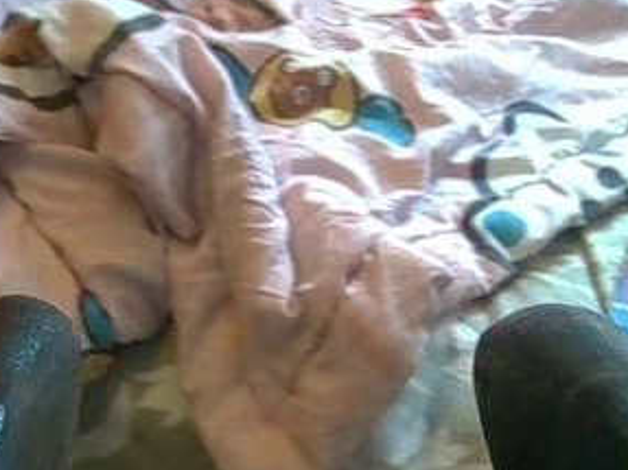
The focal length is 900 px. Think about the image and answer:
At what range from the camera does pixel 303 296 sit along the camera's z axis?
1.389 feet

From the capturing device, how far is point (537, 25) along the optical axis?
0.721 meters

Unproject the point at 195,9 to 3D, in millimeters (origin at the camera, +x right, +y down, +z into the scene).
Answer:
(-98, -182, 736)

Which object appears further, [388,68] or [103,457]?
[388,68]

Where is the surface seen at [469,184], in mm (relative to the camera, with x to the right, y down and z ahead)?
(95, -30, 574)

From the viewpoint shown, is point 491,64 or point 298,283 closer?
point 298,283

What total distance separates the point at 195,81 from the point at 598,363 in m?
0.404

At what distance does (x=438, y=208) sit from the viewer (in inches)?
21.61

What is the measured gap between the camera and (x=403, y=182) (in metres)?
0.548

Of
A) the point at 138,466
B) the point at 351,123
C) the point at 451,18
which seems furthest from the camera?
the point at 451,18

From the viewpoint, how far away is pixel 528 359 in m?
0.093

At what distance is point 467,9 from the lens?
2.370ft

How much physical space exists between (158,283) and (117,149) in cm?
7.0

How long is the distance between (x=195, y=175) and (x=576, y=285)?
22.2 cm

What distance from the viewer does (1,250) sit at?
0.423 meters

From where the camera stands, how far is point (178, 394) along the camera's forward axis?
453 millimetres

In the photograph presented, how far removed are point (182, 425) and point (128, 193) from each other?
0.123 metres

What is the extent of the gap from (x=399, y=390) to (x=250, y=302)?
8.1 cm

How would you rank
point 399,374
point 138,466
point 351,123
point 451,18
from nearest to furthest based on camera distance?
point 399,374, point 138,466, point 351,123, point 451,18

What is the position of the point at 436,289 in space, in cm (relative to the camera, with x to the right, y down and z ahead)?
(5.6, 2.6, 42.7)

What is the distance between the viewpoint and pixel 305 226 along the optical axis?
459 mm

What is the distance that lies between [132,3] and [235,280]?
170 mm

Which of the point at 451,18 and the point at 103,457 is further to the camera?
the point at 451,18
